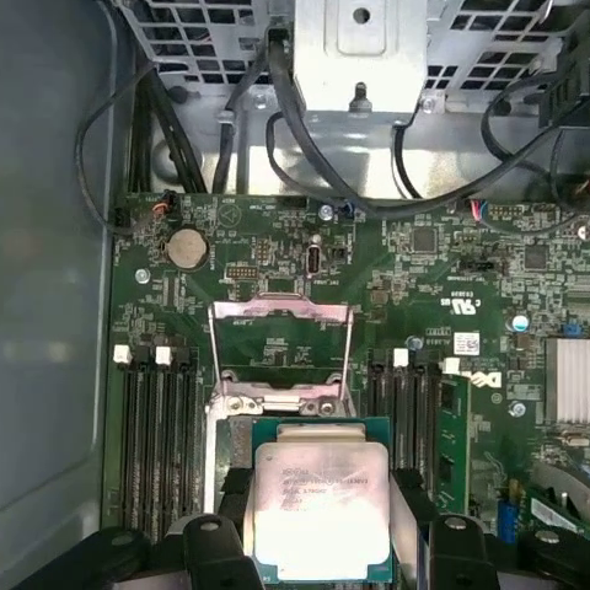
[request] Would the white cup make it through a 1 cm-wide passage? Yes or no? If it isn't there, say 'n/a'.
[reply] n/a
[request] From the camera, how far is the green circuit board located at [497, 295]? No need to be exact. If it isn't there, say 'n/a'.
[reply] 25 cm.
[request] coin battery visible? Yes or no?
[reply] Yes.
